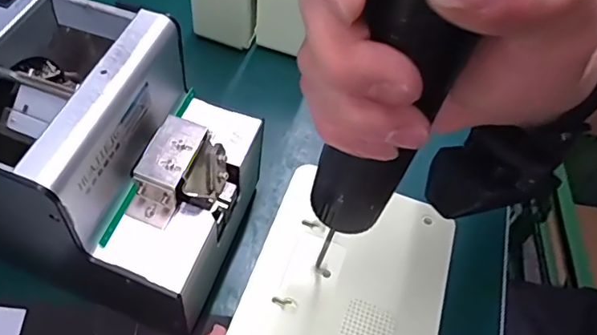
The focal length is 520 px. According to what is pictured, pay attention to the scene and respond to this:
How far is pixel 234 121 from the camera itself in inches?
12.94

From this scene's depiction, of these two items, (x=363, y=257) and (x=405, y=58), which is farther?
(x=363, y=257)

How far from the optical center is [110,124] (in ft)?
0.820

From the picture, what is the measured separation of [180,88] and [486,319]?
0.249m

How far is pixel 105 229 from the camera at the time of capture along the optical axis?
274 mm

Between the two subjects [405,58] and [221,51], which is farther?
[221,51]

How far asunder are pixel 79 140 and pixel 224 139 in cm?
10.4

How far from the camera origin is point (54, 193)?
0.717 ft

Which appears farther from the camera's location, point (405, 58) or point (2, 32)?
point (2, 32)

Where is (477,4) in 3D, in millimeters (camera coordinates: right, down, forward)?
(40, -38, 124)

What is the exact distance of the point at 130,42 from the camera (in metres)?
0.267

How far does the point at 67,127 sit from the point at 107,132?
0.074 ft

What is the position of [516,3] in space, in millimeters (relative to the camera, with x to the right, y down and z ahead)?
(49, -38, 125)

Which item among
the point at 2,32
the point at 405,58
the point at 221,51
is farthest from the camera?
the point at 221,51

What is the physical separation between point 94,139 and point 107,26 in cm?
9.3

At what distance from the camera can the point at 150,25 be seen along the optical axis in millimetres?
275

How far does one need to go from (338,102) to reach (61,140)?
0.134 meters

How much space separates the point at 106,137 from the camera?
0.816 feet

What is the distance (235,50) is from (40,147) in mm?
272

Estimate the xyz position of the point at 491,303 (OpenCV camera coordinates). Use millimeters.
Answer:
(122, 86, 371)

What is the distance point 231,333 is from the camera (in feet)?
0.937

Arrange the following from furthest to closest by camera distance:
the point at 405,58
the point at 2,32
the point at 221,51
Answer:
the point at 221,51
the point at 2,32
the point at 405,58

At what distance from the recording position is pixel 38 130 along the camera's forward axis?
10.46 inches
